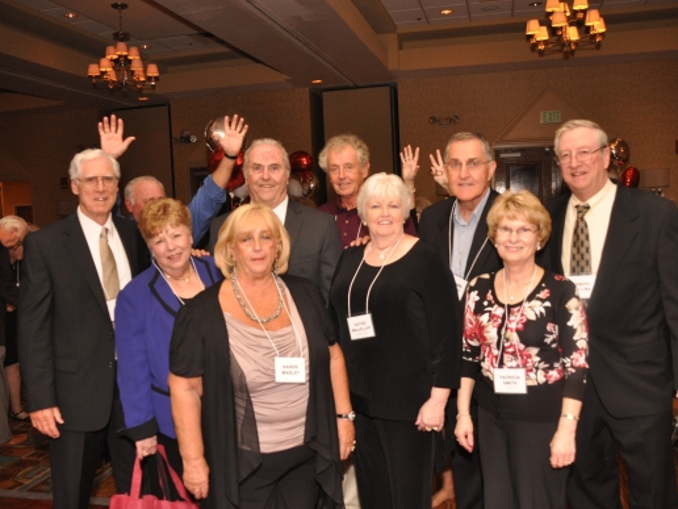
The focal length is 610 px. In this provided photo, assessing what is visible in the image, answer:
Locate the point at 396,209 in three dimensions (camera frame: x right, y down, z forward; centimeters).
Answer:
(23, -18, 244)

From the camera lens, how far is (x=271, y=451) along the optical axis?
7.01 feet

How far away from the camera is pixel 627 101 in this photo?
1009 cm

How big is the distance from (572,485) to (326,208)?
2023 millimetres

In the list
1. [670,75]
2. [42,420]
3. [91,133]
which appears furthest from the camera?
[91,133]

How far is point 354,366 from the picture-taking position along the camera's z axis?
7.91ft

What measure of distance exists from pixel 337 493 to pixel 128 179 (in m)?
11.4

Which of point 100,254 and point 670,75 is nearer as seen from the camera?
point 100,254

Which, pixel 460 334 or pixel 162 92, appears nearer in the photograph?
pixel 460 334

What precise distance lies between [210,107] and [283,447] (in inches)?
416

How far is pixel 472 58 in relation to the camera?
32.6ft

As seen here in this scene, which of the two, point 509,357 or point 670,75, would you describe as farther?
point 670,75

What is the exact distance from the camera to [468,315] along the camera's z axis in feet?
7.76

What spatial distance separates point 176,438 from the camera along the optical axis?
2.33 meters

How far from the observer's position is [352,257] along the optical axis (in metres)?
2.54

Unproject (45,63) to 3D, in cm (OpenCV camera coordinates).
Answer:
(-415, -269, 880)

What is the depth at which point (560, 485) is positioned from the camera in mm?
2218

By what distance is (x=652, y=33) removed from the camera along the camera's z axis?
30.5 ft

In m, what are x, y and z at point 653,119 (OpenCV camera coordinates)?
(5.21, -2.24, 10.06)

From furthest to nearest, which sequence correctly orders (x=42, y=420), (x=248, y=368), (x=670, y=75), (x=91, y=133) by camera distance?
(x=91, y=133), (x=670, y=75), (x=42, y=420), (x=248, y=368)

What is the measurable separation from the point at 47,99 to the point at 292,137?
464 centimetres

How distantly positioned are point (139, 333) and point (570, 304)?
1.61 meters

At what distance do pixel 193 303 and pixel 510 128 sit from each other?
9452 mm
